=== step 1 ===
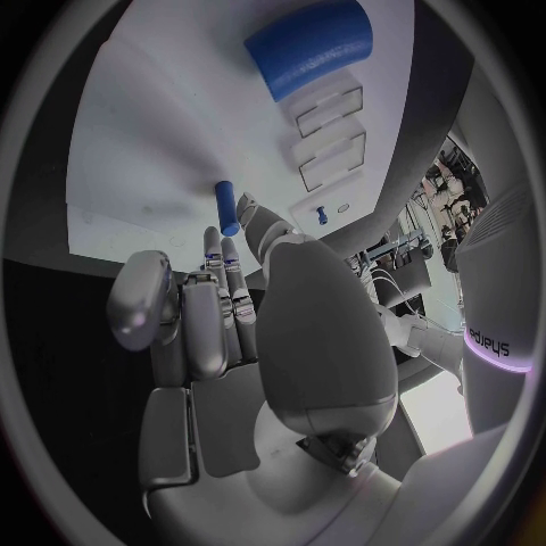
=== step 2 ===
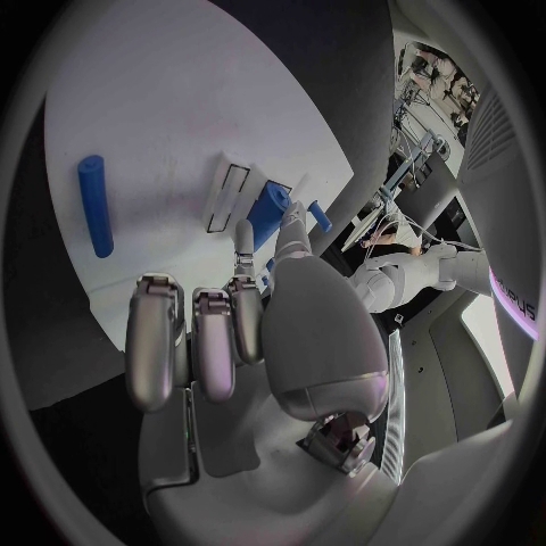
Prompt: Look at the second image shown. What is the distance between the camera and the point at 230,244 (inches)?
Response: The depth is 7.4 inches.

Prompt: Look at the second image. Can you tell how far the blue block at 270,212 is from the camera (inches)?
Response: Estimated at 5.1 inches.

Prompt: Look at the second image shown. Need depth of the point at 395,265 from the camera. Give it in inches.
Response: The point at 395,265 sits about 12.3 inches away.

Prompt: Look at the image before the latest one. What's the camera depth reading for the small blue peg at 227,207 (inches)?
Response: Roughly 4.6 inches from the viewpoint.

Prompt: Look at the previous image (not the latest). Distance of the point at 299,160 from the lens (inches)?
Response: Close to 4.6 inches.

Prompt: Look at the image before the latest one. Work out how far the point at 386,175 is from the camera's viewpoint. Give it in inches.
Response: About 7.7 inches.

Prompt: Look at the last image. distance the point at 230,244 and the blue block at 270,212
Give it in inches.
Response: 3.1 inches

